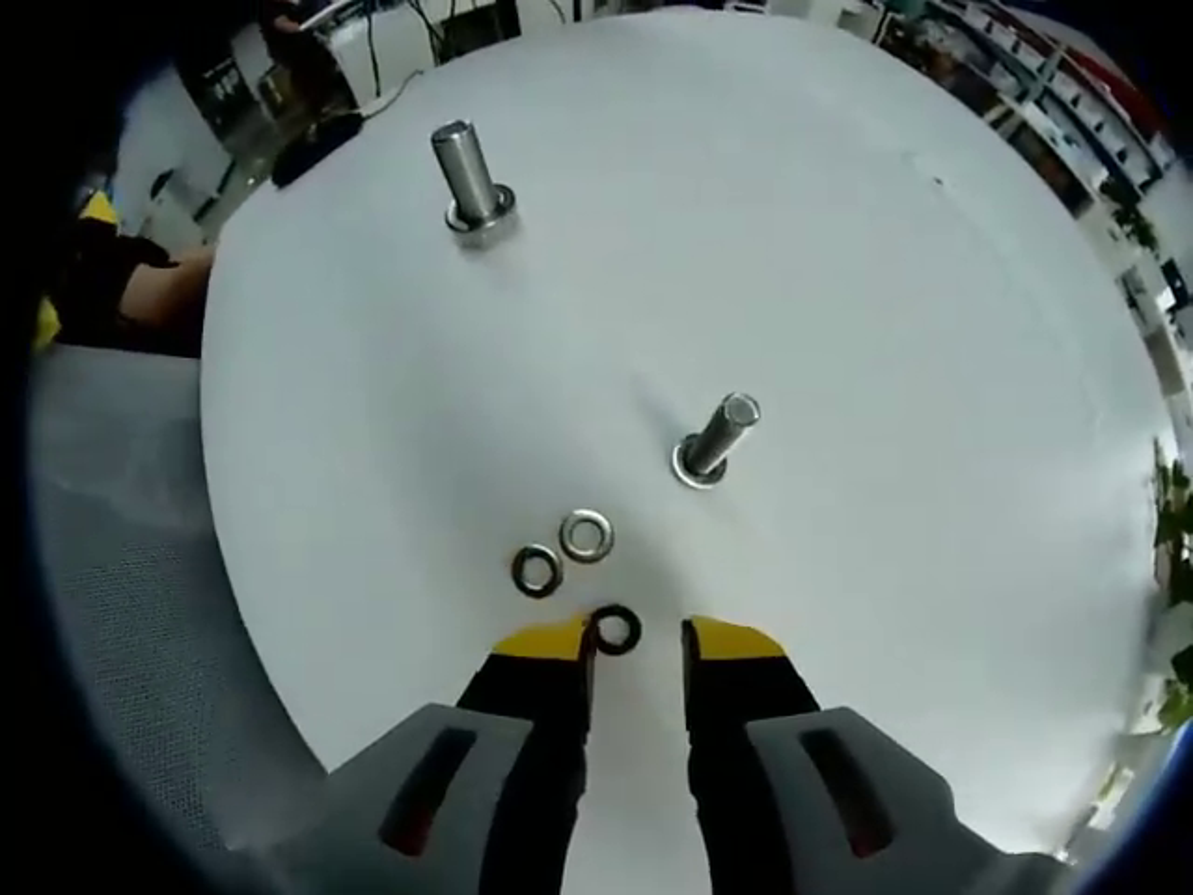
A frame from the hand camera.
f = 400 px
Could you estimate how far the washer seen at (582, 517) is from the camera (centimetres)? 13.6
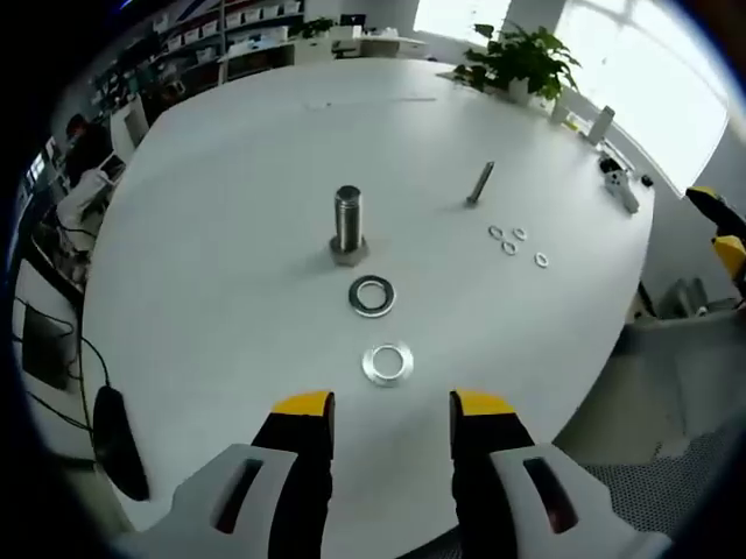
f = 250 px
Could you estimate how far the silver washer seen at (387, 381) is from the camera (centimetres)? 16.4
